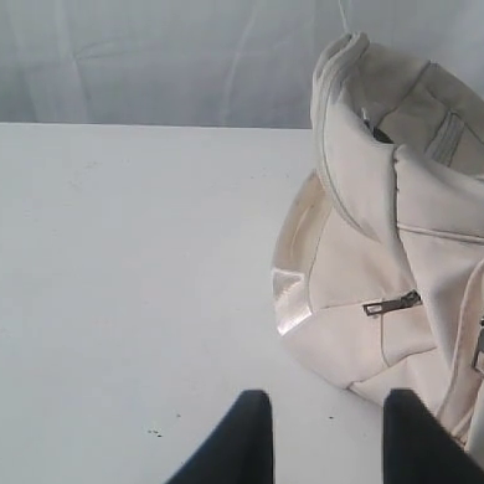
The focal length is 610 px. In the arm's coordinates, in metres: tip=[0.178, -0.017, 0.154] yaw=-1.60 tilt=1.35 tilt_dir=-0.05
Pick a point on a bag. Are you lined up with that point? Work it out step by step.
Bag: pixel (482, 269)
Where the gripper would land if lowered vertically: below the image
Offset right in the image ~ 0.067 m
Offset up in the image ~ 0.122 m
Image right, in the arm's axes = (cos(yaw), sin(yaw)) = (cos(-1.60), sin(-1.60)) = (-0.029, -1.000)
Image up, in the arm's axes = (-sin(yaw), cos(yaw)) = (1.000, -0.029)
Move = offset right * image right + offset up * image up = 0.067 * (-0.029, -1.000) + 0.122 * (1.000, -0.029) = (0.120, -0.071) m
New position = tip + move = (0.178, -0.017) + (0.120, -0.071) = (0.298, -0.088) m
Length of the move = sqrt(0.120**2 + (-0.071)**2) = 0.139 m
Lined up (within 0.02 m)? 0.139 >= 0.02, so no
